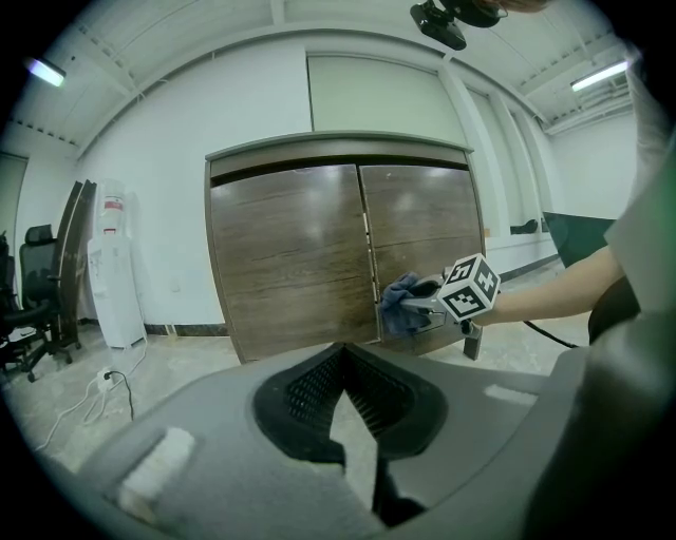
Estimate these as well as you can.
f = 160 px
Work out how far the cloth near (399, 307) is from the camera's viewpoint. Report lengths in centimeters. 34.1
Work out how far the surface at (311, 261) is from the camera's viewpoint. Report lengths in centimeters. 34.8
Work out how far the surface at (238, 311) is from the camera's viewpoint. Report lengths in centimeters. 33.6
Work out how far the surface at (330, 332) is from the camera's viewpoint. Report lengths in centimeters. 36.9
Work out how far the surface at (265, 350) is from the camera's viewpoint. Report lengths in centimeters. 35.3
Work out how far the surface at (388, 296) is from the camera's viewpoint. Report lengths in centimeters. 33.4
